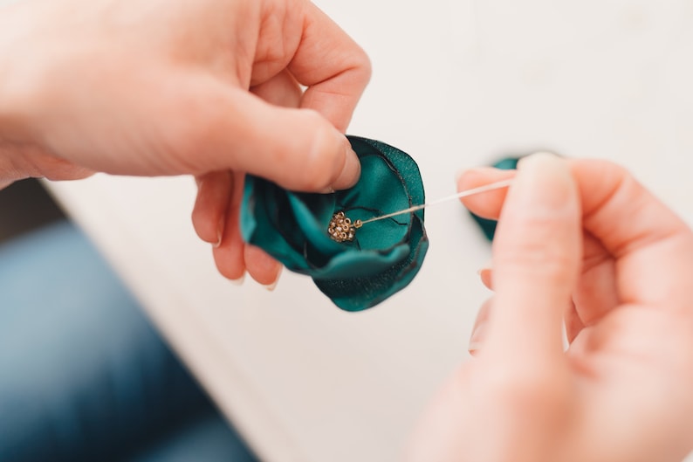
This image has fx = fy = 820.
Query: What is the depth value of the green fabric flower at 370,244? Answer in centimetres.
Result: 25.4 centimetres.
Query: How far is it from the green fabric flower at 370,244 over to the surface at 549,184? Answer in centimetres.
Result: Close to 6.5 centimetres.
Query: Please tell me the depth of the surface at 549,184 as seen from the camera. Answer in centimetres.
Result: About 20.9 centimetres from the camera.
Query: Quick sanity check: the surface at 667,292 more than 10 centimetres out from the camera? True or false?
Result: true
